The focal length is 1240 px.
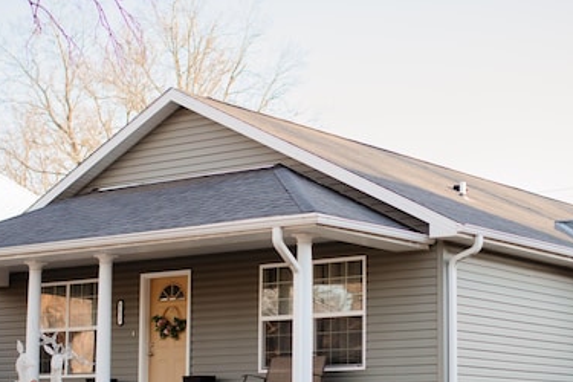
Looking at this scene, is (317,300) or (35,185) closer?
(317,300)

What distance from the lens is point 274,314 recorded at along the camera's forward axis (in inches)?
653

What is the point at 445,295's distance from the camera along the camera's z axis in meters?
15.1

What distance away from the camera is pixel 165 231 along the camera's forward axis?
1497 cm

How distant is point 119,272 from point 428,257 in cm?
527

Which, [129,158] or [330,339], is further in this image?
[129,158]

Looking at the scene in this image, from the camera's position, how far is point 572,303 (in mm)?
17723

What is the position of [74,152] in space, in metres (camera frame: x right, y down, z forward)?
(-5.88, -1.08, 34.48)

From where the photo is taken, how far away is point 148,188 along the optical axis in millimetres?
18310

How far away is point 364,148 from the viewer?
65.1ft

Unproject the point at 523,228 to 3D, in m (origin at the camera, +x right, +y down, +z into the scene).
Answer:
(3.31, 0.52, 17.17)

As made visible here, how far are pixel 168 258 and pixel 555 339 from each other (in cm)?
560

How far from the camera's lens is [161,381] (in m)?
17.6

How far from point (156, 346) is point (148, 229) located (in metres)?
3.07

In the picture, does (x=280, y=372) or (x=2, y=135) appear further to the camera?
(x=2, y=135)

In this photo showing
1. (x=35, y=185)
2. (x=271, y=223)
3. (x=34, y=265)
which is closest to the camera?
(x=271, y=223)

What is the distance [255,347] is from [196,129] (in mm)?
3521

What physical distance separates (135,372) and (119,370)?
31 centimetres

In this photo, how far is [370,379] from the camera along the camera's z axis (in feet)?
50.9

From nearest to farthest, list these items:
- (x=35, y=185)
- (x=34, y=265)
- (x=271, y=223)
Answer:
1. (x=271, y=223)
2. (x=34, y=265)
3. (x=35, y=185)

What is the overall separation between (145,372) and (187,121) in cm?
371

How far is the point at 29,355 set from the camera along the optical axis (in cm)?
1605

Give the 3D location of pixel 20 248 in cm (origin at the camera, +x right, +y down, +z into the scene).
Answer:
(-355, 77, 1661)
